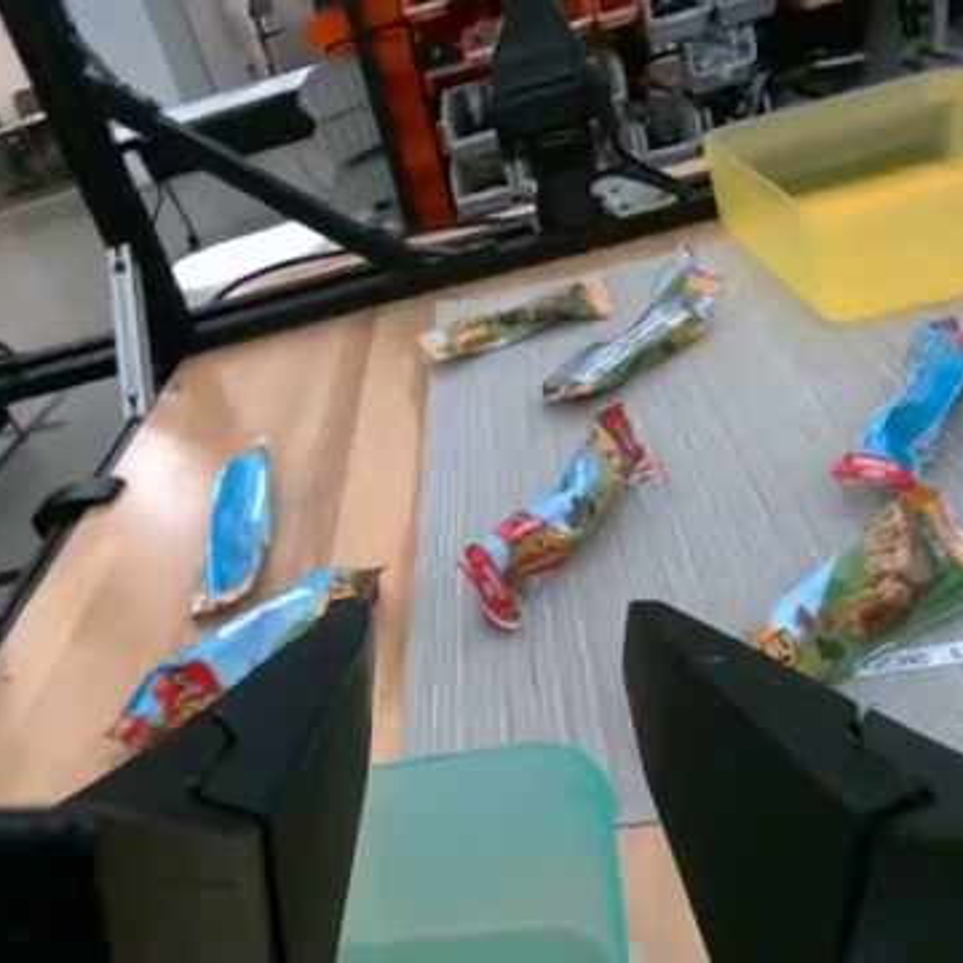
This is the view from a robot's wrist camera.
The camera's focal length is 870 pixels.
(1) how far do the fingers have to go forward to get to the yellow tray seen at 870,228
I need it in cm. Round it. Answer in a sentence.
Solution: The gripper's remaining advance to be level with the yellow tray seen at 870,228 is 38 centimetres.
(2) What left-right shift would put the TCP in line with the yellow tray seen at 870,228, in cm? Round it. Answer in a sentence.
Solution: Relative to the jaws, the side-to-side position of the yellow tray seen at 870,228 is 23 centimetres right.
